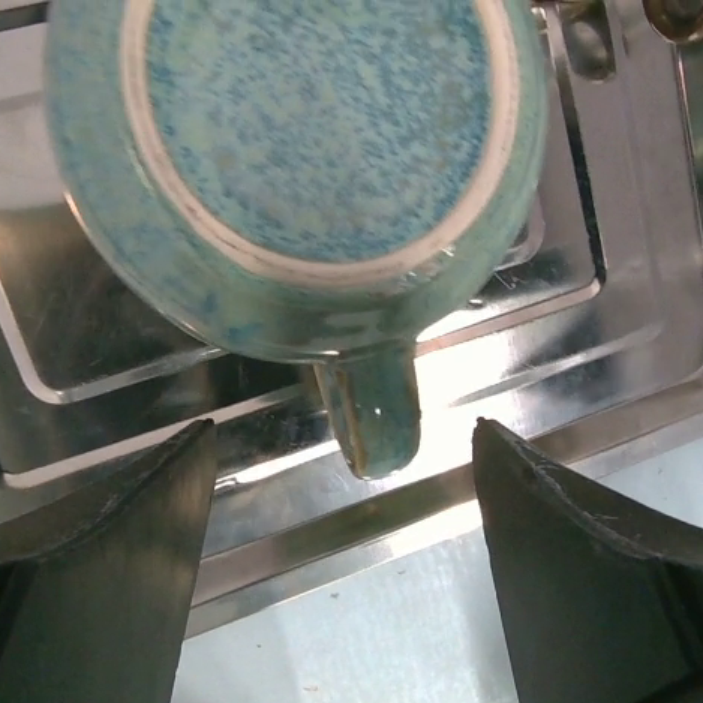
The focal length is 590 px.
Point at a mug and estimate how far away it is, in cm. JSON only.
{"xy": [305, 176], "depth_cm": 10.4}
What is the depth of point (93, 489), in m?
0.099
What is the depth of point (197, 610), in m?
0.199
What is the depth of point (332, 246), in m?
0.106
